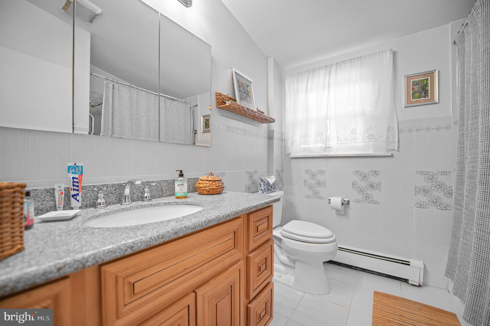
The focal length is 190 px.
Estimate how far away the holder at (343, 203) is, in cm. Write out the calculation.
Endpoints: (328, 200), (349, 202)
True size ≈ 22.9 cm
Size in pixels = √((349 − 328)² + (202 − 200)²) = 21 px
Distance = focal length × true size ÷ size in pixels = 190 × 22.9 ÷ 21 = 207.2 cm
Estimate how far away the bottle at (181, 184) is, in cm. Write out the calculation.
Endpoints: (181, 169), (181, 198)
True size ≈ 17.3 cm
Size in pixels = 198 − 169 = 29 px
Distance = focal length × true size ÷ size in pixels = 190 × 17.3 ÷ 29 = 113.3 cm
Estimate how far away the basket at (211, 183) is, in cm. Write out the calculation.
Endpoints: (195, 186), (224, 186)
True size ≈ 18.6 cm
Size in pixels = 224 − 195 = 29 px
Distance = focal length × true size ÷ size in pixels = 190 × 18.6 ÷ 29 = 121.9 cm
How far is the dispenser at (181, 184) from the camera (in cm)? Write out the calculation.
Endpoints: (181, 169), (181, 198)
True size ≈ 17.3 cm
Size in pixels = 198 − 169 = 29 px
Distance = focal length × true size ÷ size in pixels = 190 × 17.3 ÷ 29 = 113.3 cm
